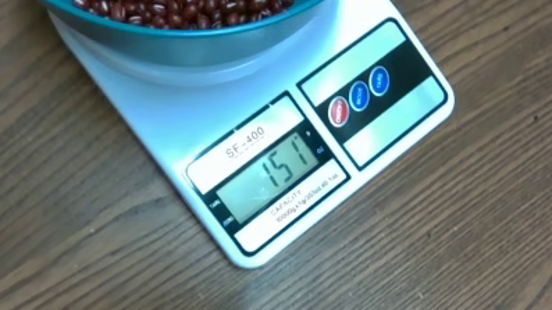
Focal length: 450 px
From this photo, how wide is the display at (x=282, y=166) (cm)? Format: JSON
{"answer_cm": 2.1}

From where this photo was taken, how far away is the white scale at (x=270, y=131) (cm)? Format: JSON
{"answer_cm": 22.7}

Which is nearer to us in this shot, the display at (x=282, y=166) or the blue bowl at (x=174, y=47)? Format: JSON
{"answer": "blue bowl"}

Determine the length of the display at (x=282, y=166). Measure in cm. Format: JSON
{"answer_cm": 5.2}

